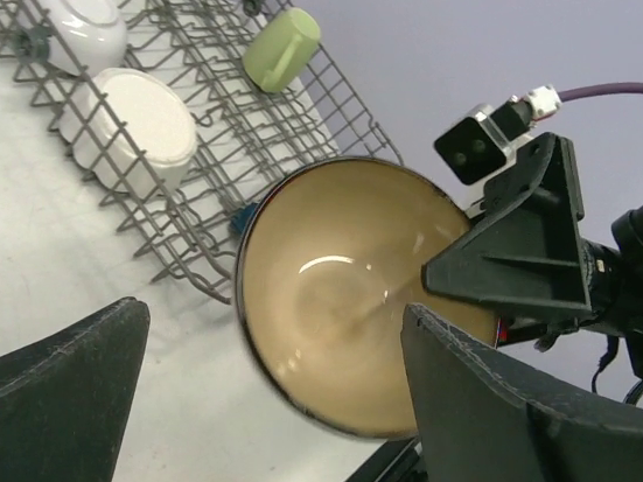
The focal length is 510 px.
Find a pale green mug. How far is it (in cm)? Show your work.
Pixel: (282, 48)
Opposite edges: (253, 82), (312, 16)
Apparent size = √((312 − 253)² + (82 − 16)²) = 89 px
Actual size ≈ 12.3 cm
Distance from the camera = focal length × actual size / apparent size = 510 × 12.3 / 89 = 70.5 cm
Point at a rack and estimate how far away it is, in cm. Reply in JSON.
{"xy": [197, 19], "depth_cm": 73.4}
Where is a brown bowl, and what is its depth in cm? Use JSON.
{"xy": [355, 221], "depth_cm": 26.4}
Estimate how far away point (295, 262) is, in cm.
25.5
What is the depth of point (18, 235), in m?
0.418
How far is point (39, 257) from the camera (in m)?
0.422
